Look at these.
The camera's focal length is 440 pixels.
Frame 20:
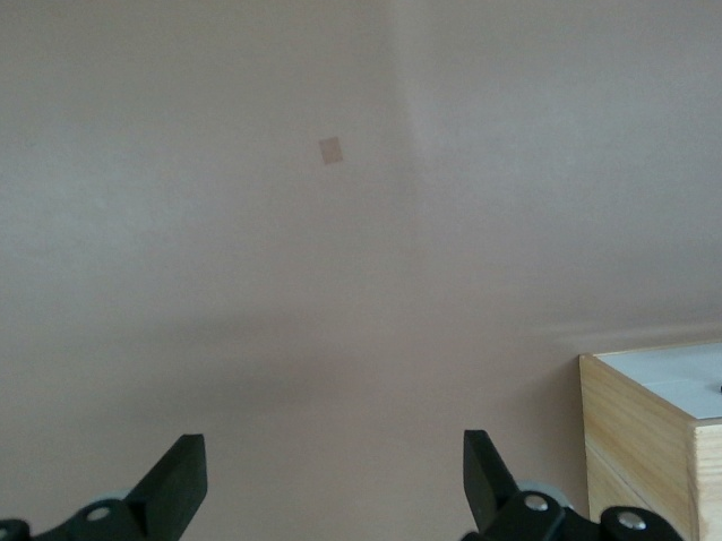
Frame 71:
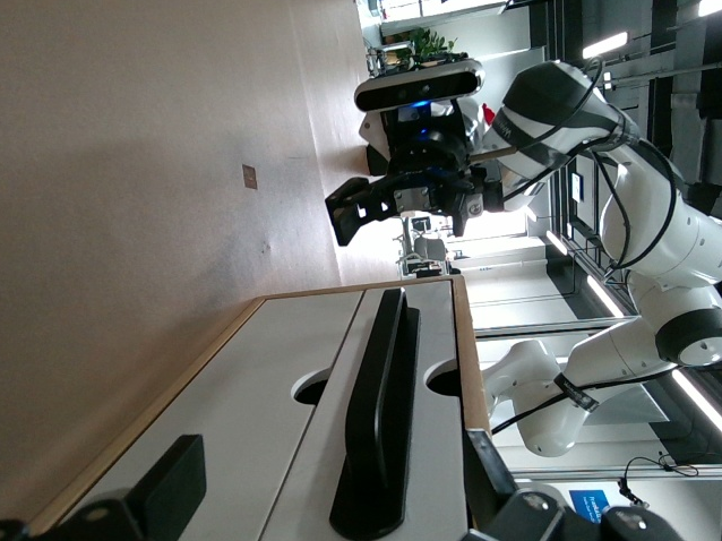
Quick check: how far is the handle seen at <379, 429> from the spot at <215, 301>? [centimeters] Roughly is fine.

Approximately 24 cm

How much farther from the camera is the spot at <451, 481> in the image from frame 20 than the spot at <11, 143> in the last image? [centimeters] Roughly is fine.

36 cm

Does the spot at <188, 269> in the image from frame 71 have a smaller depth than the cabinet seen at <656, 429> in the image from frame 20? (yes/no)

Yes

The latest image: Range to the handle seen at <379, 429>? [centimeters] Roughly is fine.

Approximately 18 cm

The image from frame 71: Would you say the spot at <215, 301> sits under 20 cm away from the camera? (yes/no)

No

